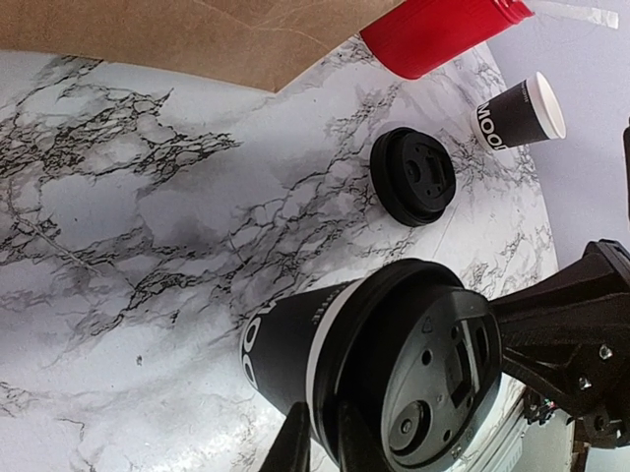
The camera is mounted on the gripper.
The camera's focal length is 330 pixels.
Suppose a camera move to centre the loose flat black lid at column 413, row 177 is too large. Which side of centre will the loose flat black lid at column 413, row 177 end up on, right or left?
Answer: Left.
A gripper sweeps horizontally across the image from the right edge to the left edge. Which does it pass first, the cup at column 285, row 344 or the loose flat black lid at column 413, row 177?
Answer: The loose flat black lid.
